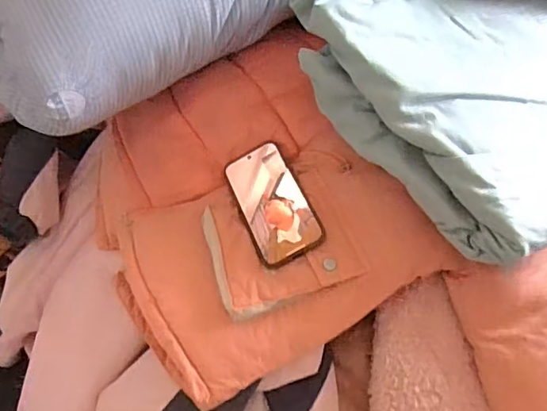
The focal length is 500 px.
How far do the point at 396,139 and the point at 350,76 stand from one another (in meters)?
0.075

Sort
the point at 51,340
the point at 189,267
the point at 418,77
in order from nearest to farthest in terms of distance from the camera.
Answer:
the point at 418,77 < the point at 189,267 < the point at 51,340

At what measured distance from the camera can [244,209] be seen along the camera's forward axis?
56.0 centimetres

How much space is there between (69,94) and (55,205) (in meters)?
0.260

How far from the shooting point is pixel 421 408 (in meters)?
0.485

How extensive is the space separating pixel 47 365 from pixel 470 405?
0.463m

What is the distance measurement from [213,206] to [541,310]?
13.78 inches

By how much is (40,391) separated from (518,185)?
552mm

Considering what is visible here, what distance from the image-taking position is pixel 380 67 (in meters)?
0.461

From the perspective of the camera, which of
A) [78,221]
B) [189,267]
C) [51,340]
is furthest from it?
[78,221]

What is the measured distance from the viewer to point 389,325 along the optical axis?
51.6 centimetres

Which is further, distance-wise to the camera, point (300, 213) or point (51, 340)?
point (51, 340)

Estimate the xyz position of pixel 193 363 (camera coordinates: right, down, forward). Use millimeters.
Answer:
(-77, 153, 486)

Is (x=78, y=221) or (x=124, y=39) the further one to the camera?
(x=78, y=221)

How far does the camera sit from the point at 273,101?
0.595m

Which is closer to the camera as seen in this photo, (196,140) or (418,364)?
(418,364)

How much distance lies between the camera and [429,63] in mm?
488

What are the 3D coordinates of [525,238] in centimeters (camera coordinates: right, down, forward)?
(21.8, 2.8, 43.4)

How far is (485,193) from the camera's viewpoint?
1.443ft

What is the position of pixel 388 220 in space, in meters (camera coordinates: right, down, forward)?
(0.119, 0.016, 0.520)

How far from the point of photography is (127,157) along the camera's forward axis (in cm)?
62.1

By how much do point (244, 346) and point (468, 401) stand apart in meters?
0.224

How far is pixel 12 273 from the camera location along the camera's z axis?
28.97 inches
